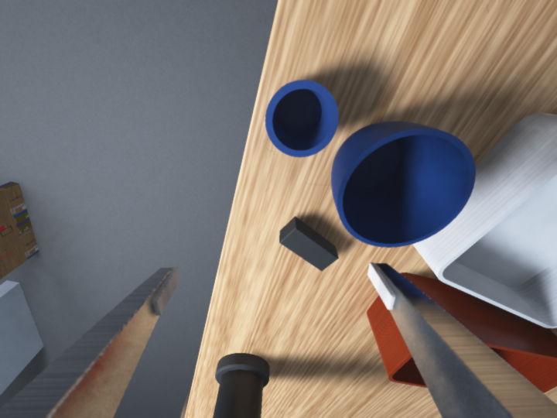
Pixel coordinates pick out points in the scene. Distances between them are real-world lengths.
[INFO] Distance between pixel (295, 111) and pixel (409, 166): 10.7 cm
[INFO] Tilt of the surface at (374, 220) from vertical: 6°
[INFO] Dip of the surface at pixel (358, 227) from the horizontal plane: 89°
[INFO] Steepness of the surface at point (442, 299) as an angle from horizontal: 90°
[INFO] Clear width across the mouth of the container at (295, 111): 3.9 cm
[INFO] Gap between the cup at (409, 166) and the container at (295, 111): 1.1 cm
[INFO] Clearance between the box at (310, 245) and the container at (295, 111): 7.6 cm
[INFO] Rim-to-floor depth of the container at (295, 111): 3.8 cm
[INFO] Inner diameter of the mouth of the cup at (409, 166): 7.7 cm
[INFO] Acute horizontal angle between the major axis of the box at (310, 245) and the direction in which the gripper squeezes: 40°
